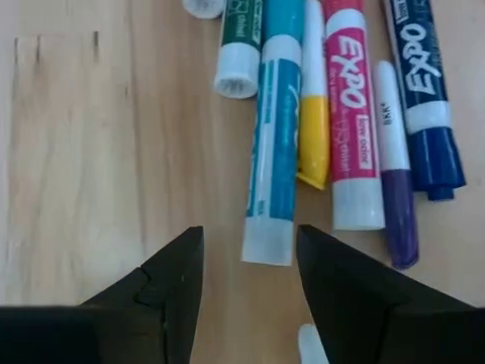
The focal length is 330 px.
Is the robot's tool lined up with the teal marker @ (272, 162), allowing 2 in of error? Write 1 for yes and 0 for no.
1
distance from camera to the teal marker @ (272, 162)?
4.8 in
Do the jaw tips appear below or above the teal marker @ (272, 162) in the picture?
below
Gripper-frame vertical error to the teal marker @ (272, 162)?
up 0.8 in
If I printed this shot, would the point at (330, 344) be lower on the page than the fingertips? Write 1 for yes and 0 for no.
1
